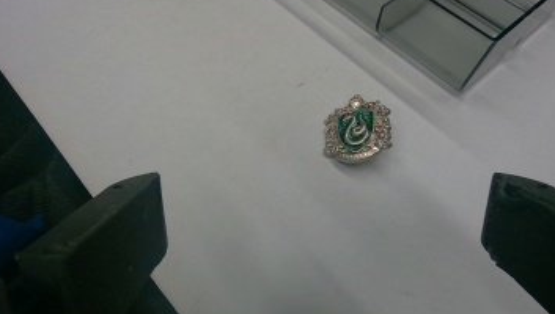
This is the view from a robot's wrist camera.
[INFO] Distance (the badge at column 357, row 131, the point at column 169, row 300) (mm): 115
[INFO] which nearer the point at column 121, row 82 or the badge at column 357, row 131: badge at column 357, row 131
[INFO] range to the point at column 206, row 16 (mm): 224
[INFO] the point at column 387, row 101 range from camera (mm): 190
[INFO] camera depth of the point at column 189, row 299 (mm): 142
